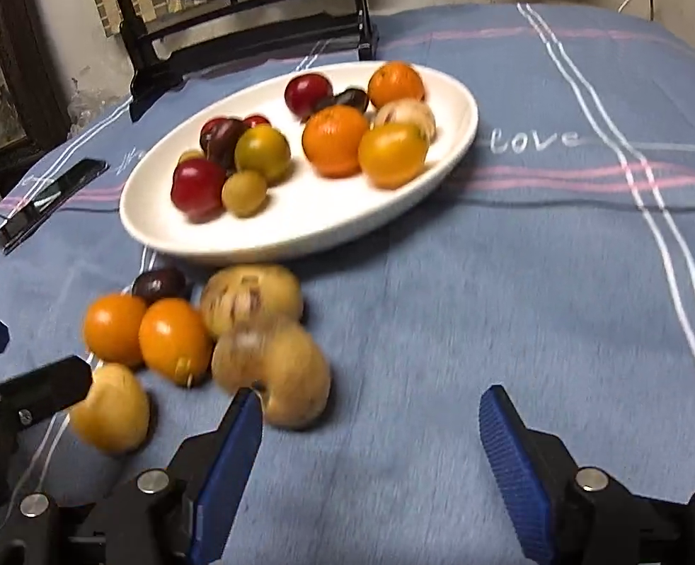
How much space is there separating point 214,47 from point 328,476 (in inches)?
23.40

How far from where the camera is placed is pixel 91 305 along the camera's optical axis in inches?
7.63

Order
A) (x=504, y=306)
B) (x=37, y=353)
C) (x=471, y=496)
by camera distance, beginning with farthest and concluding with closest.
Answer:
(x=37, y=353), (x=504, y=306), (x=471, y=496)

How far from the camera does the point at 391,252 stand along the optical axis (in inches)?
8.63

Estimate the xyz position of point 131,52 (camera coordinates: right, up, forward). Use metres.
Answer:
(-0.324, 0.337, 0.524)

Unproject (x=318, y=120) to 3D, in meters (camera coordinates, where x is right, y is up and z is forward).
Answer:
(-0.019, 0.102, 0.262)

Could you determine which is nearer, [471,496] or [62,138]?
[471,496]

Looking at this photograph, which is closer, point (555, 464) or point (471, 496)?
point (555, 464)

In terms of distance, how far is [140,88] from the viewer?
0.55m

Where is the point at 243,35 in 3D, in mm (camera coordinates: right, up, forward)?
(-148, 342, 525)

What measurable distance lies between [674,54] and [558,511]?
20.66 inches

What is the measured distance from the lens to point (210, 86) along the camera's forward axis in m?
0.52

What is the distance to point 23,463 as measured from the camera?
0.560ft

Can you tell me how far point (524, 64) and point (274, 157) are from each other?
10.52 inches

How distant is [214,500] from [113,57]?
1.66m

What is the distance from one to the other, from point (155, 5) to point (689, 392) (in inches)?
56.41

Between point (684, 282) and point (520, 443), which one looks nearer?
point (520, 443)

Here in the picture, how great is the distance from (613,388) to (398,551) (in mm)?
99

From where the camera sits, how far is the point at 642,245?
0.593 ft

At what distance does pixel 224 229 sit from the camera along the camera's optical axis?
26.5 centimetres

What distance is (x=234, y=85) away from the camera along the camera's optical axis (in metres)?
0.50

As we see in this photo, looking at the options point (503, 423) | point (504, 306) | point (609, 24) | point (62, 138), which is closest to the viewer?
point (503, 423)

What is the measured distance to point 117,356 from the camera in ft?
0.61
